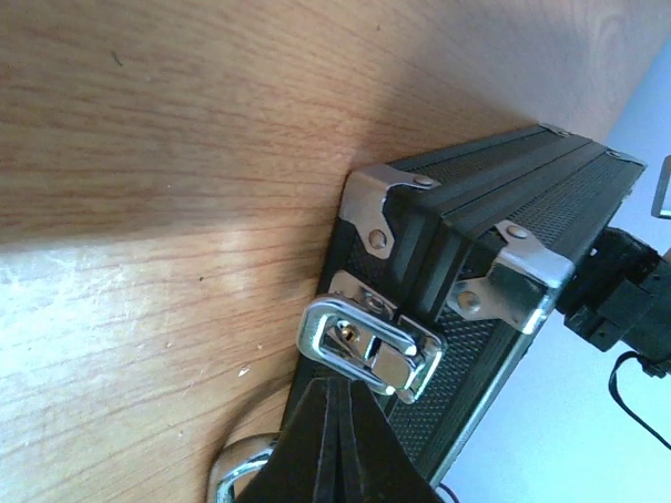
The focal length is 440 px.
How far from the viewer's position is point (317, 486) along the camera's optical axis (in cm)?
5.8

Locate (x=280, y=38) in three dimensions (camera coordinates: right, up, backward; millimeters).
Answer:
(-11, 42, -84)

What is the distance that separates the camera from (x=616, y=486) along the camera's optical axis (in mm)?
663

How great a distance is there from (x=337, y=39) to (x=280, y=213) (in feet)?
0.144

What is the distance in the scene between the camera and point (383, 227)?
0.126 metres

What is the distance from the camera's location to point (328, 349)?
0.136m

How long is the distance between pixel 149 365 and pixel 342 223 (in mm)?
67

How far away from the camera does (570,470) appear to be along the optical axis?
698mm

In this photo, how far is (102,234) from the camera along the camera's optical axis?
0.077 metres

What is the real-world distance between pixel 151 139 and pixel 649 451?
81.1 cm

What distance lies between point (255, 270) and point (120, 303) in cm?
3.8

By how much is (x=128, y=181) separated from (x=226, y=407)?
9.5 cm

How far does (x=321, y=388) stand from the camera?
0.085m

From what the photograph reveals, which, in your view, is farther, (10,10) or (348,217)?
(348,217)

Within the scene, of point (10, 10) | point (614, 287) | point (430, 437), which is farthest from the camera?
point (614, 287)

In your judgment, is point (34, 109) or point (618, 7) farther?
point (618, 7)

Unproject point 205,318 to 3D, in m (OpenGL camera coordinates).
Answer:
(-0.033, -0.017, -0.112)

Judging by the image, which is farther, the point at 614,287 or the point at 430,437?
the point at 614,287

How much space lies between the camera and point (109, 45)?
0.062 metres

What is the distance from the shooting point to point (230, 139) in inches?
3.45

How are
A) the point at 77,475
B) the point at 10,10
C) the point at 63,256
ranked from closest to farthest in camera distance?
1. the point at 10,10
2. the point at 63,256
3. the point at 77,475

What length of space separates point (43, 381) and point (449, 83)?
14.3cm

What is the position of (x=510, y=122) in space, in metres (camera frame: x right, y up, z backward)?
(0.092, 0.068, -0.226)
